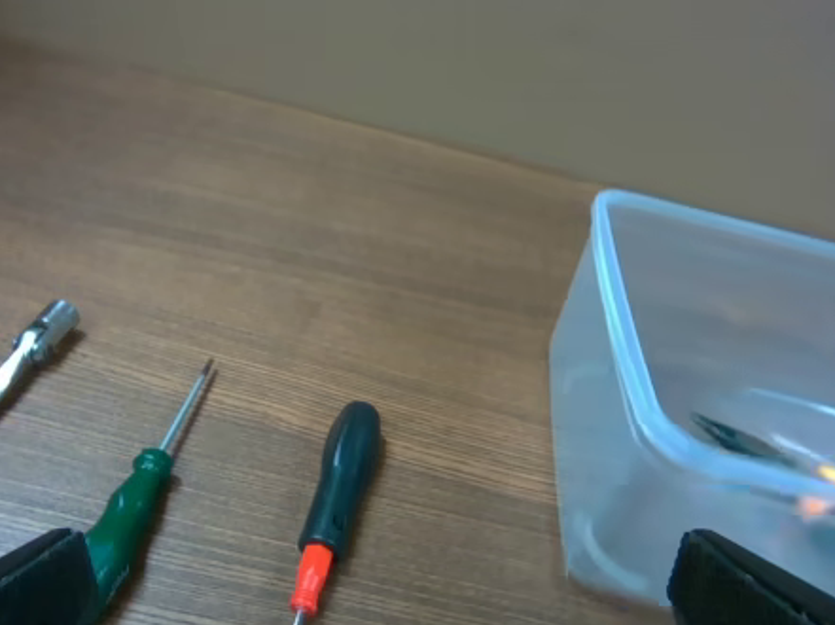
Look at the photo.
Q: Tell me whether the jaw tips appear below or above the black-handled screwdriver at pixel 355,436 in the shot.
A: Below.
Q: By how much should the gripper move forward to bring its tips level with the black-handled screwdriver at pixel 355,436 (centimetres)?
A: Roughly 15.3 centimetres.
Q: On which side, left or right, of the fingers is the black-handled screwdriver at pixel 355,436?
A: Left.
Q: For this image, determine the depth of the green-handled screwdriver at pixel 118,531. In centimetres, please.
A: Roughly 22.0 centimetres.
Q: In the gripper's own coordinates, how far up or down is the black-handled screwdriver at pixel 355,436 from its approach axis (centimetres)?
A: Down: 8.3 centimetres.
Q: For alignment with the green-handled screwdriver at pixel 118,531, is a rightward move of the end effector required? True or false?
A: False.
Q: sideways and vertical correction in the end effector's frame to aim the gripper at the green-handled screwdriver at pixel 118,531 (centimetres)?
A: Left: 9.6 centimetres, down: 8.6 centimetres.
